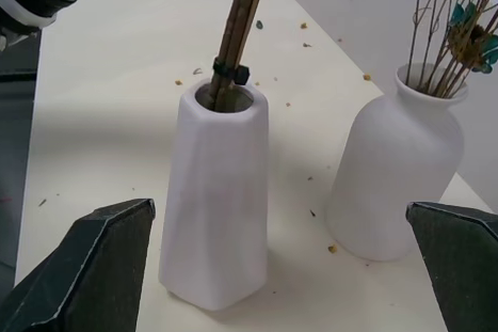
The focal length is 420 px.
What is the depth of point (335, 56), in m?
0.585
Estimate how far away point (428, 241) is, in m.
0.096
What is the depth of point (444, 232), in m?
0.089
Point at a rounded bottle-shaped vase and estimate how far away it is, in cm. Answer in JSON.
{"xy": [395, 176], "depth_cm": 28.4}
